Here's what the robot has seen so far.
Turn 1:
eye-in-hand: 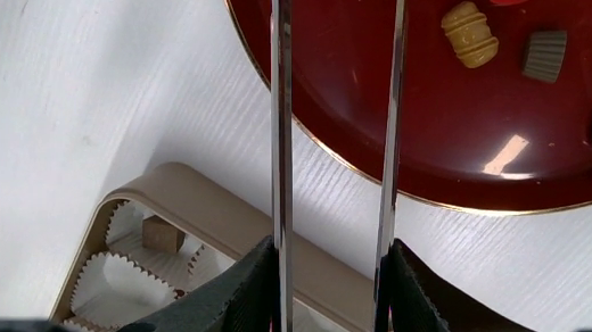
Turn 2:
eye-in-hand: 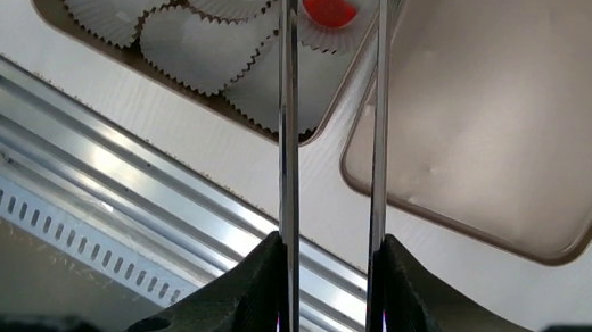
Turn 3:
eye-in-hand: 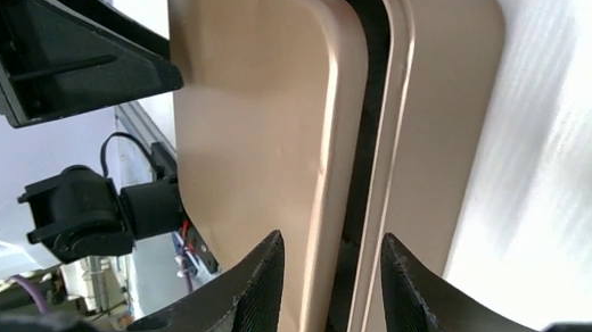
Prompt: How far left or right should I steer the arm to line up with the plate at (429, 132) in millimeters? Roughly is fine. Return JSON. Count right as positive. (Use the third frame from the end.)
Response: {"right_mm": 53}

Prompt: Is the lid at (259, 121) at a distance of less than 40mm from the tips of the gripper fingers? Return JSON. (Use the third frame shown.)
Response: {"answer": false}

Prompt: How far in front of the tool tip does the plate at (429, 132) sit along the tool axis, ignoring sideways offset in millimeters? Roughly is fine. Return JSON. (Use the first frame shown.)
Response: {"answer_mm": 105}

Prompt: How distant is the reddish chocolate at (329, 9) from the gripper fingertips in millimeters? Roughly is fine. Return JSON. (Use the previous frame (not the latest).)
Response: {"answer_mm": 179}

